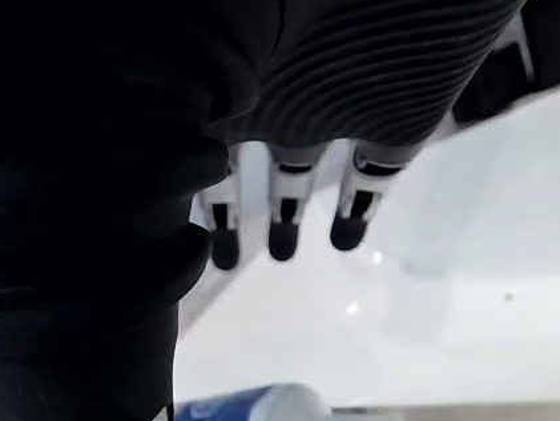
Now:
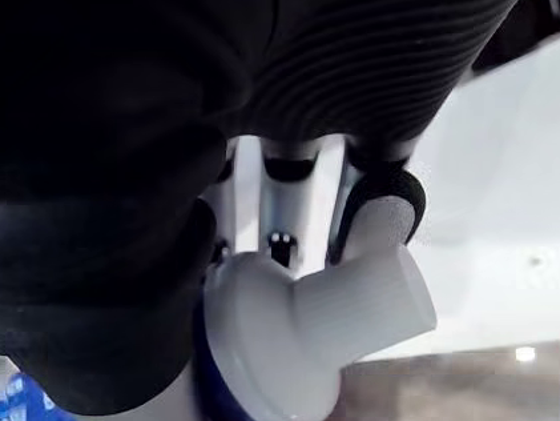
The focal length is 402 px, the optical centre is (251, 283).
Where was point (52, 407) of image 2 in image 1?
out of view
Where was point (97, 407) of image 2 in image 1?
on the gripper
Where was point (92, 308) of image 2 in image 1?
on the gripper
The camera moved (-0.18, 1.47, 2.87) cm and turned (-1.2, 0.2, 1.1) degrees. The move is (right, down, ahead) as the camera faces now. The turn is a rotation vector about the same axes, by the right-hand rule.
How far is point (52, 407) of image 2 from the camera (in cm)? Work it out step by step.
Match in image 1: out of view, so can't triangulate
Depth by eye ~ 12.4 cm
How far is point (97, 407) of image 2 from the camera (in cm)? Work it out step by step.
Match in image 1: it moves with the camera, so can't triangulate
Depth by eye ~ 6.5 cm
